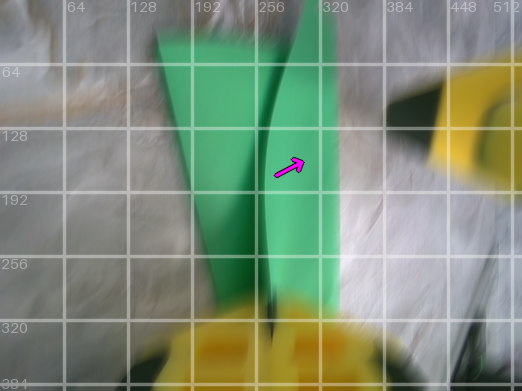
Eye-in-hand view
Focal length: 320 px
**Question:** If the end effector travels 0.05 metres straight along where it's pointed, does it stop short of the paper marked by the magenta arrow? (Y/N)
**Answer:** N.

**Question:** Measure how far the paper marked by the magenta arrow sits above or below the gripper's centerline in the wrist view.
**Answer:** 0.037 metres up.

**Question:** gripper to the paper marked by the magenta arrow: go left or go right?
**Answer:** Right.

